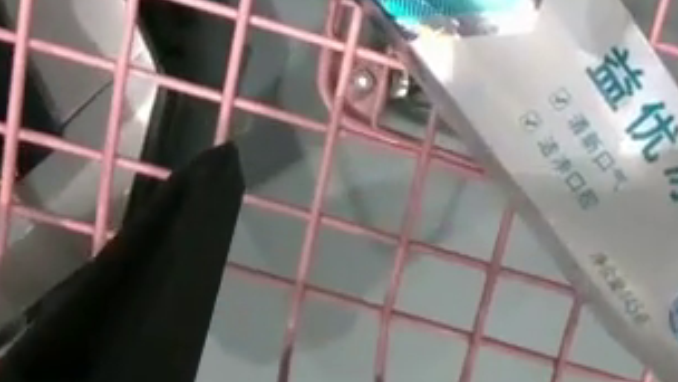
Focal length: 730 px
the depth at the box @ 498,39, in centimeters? Roughly 14 centimeters.
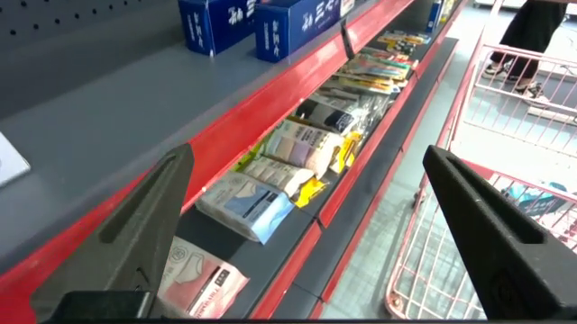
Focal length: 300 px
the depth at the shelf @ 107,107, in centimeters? Roughly 26 centimeters.
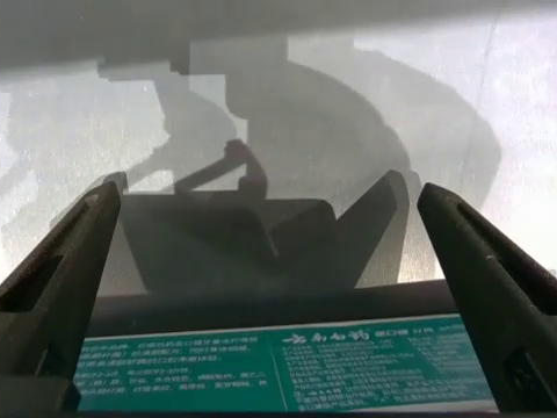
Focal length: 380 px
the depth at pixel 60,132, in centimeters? Roughly 13 centimeters.
